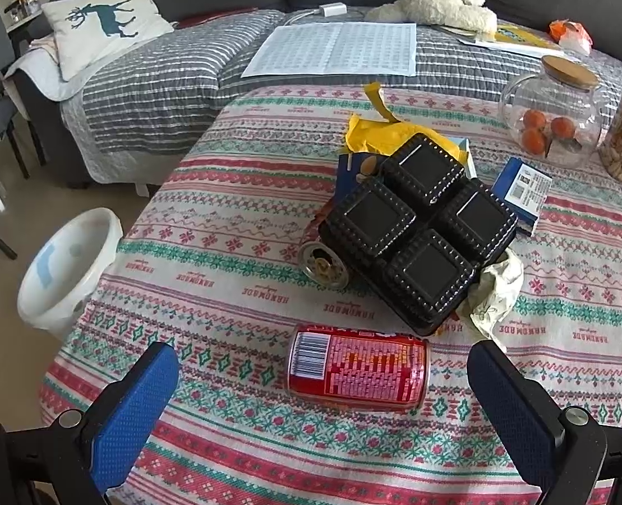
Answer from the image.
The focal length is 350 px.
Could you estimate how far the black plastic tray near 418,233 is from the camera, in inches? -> 8.8 inches
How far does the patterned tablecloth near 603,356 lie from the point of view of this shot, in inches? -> 7.9 inches
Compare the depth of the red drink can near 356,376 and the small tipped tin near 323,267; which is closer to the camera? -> the red drink can
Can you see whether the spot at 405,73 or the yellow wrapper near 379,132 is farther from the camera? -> the spot at 405,73
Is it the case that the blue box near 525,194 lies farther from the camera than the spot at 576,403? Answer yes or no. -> yes
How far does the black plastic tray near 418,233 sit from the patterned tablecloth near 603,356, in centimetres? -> 19.9 centimetres
